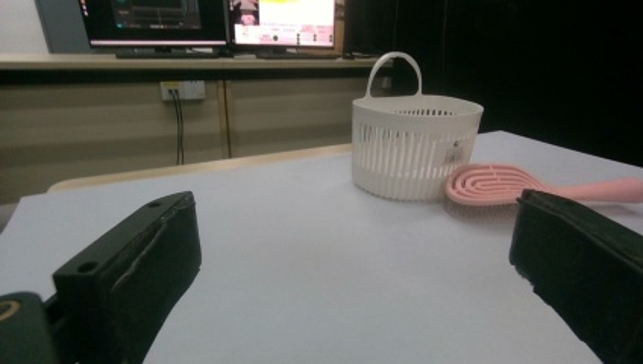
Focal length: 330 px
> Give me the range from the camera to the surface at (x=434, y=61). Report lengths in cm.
The surface at (x=434, y=61) sits about 134.5 cm away.
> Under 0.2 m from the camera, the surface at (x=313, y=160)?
no
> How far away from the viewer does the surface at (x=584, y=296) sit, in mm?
Approximately 68 mm.
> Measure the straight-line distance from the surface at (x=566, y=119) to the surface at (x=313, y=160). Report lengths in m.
Roughly 0.739 m in a straight line.
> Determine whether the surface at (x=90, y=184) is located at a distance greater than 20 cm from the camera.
yes
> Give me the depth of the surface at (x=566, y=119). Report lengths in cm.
Somewhere near 83.8 cm.
